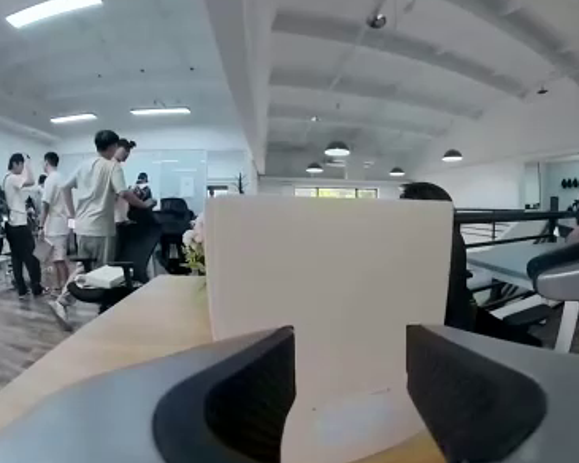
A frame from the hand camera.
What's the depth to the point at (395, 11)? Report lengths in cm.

approx. 221.9 cm

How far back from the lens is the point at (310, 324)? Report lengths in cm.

approx. 21.8 cm

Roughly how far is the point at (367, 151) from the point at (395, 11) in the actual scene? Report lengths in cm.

approx. 379.4 cm

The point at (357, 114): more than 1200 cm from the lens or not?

nope

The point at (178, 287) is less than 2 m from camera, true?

yep

